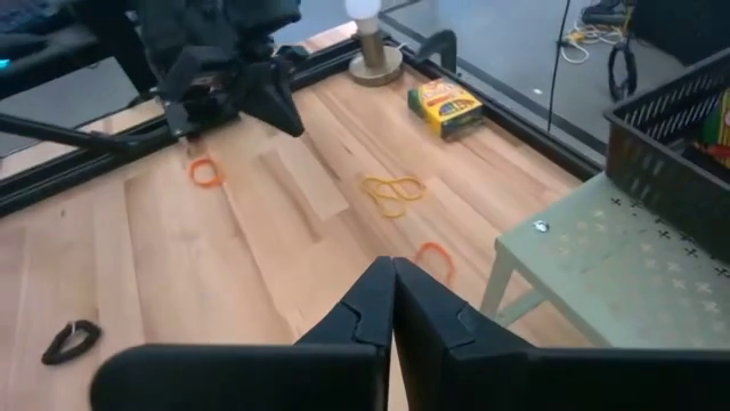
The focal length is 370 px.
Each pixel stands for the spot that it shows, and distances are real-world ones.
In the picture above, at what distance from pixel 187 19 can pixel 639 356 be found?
41.8cm

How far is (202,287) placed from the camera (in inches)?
16.85

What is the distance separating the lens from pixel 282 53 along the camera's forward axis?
41.0 centimetres

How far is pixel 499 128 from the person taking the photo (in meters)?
0.533

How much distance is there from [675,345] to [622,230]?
71mm

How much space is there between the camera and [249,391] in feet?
0.114

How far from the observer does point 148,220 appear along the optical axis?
512mm

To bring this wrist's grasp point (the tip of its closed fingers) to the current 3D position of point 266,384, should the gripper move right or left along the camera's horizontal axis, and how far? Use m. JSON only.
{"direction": "left", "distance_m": 0.020}

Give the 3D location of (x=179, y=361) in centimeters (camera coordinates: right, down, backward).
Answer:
(-1.7, 1.4, -3.4)

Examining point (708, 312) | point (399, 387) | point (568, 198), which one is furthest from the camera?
point (399, 387)

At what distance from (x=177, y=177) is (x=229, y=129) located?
0.123 meters

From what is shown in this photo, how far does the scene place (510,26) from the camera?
2424 millimetres

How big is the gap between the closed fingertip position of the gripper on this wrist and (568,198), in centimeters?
19.3

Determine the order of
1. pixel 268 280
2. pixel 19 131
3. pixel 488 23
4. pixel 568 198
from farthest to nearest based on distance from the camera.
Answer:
pixel 488 23, pixel 19 131, pixel 268 280, pixel 568 198

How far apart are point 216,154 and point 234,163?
47mm

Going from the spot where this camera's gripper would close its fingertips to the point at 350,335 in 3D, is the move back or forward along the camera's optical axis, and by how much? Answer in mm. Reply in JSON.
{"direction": "back", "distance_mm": 48}

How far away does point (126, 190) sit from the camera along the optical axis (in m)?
0.564

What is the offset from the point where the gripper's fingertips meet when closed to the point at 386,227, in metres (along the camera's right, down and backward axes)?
(0.019, 0.006, -0.337)

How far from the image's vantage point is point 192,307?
0.412 metres

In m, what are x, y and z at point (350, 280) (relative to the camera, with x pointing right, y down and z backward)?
(-0.012, 0.080, -0.406)

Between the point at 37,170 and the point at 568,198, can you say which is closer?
the point at 568,198

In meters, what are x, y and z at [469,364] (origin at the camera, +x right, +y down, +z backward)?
(0.015, 0.021, -0.050)

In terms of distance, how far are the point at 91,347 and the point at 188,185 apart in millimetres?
242

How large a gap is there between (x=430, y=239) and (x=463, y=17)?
2.666 metres

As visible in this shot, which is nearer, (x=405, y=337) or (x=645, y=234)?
(x=405, y=337)

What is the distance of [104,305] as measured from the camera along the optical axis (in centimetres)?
43.0

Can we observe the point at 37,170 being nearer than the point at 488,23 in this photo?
Yes
